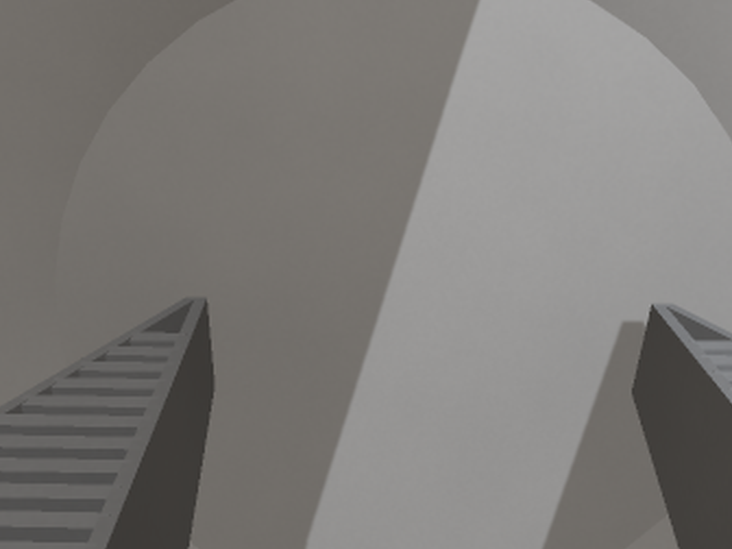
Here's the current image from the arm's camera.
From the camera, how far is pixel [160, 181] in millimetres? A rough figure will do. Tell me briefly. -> Measured from the camera, pixel [160, 181] is 119mm away.
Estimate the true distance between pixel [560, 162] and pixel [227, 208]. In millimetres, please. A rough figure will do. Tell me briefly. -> The straight-line distance between pixel [560, 162] and pixel [227, 208] is 48mm.
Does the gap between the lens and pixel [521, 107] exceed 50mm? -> yes
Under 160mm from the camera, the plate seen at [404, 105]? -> yes
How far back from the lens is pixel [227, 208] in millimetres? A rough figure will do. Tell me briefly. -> Along the camera's viewing axis, pixel [227, 208] is 120mm out.
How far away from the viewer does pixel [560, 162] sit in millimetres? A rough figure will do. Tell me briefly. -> Along the camera's viewing axis, pixel [560, 162] is 117mm out.
